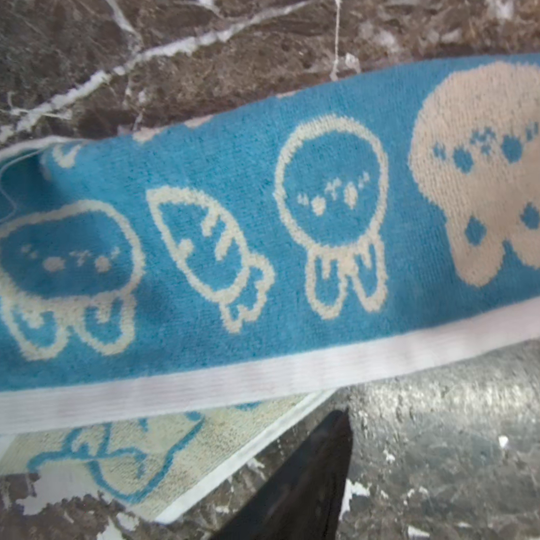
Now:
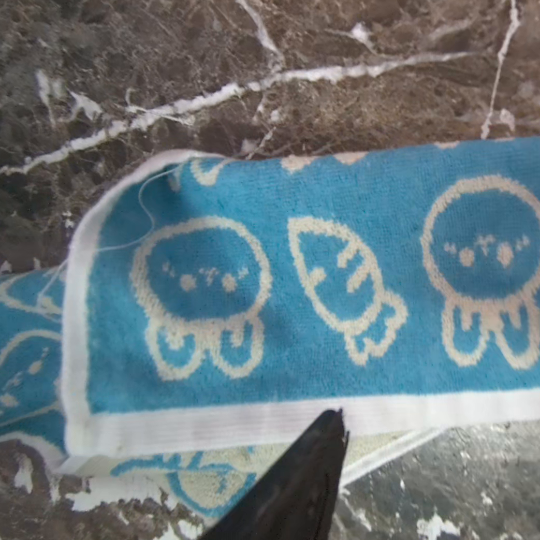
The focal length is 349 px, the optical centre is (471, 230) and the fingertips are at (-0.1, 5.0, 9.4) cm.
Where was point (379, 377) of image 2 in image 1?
[252, 342]
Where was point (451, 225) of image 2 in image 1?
[300, 175]
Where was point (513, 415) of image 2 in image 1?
[384, 363]
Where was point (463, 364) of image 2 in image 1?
[326, 316]
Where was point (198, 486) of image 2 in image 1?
[117, 474]
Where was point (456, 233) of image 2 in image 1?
[306, 182]
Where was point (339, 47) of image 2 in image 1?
[189, 17]
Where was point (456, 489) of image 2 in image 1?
[360, 450]
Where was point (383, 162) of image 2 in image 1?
[225, 120]
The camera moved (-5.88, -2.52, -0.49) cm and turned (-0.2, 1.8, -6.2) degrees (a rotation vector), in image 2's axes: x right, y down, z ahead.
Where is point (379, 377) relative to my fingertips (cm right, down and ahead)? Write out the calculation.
In image 1: (252, 342)
Lens distortion: small
With the camera's turn undone = (252, 342) rotated by (0.2, -1.8, 6.2) degrees = (226, 318)
Shift in x = 226 − 379 = -153 px
Pixels from centre = 226 − 471 = -245 px
Depth = (focal length × move right − pixels from centre × move ahead) / shift = (349 × (-5.88) − (-245) × (-0.49)) / (-153) = (-2052.12 − 120.05) / (-153) = -2172.17 / (-153) = 14.2 cm
Right of the camera ≈ -3.8 cm
Down from the camera ≈ 5.6 cm
Offset = (right, down, depth) − fingertips = (-3.8, 5.6, 14.2) − (-0.1, 5.0, 9.4) = (-3.7, 0.6, 4.8) cm
Would the fingertips close on that exact spot? no
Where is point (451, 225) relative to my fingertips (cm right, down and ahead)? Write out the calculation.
In image 1: (300, 175)
Lens distortion: small
With the camera's turn undone = (300, 175) rotated by (0.2, -1.8, 6.2) degrees = (293, 154)
Shift in x = 293 − 451 = -158 px
Pixels from centre = 293 − 471 = -178 px
Depth = (focal length × move right − pixels from centre × move ahead) / shift = (349 × (-5.88) − (-178) × (-0.49)) / (-158) = (-2052.12 − 87.22) / (-158) = -2139.34 / (-158) = 13.5 cm
Right of the camera = (x − centre x) × depth / focal length = (451 − 471) × 13.5 / 349 = -0.8 cm
Down from the camera = (y − centre y) × depth / focal length = (225 − 230) × 13.5 / 349 = -0.2 cm
Offset = (right, down, depth) − fingertips = (-0.8, -0.2, 13.5) − (-0.1, 5.0, 9.4) = (-0.7, -5.2, 4.1) cm
Would the fingertips close on that exact spot? no
